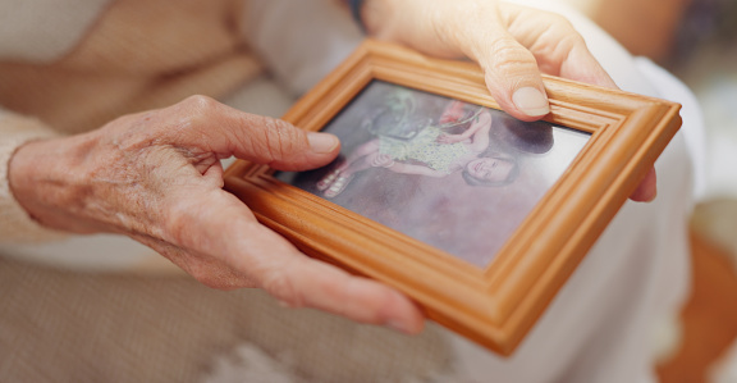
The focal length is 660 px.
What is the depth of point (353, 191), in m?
0.30
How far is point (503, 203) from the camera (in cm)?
27.5
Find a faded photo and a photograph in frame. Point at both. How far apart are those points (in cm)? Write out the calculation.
Faded photo: pixel (440, 168), depth: about 30.0 cm
Photograph in frame: pixel (451, 208), depth: about 28.2 cm
Gap across the image: about 1.8 cm
Depth gap = 30.0 - 28.2 = 1.8 cm
Straight-line distance = sqrt(gap across the image^2 + depth gap^2) = sqrt(1.8^2 + 1.8^2) = 2.5 cm
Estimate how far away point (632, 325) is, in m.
0.41
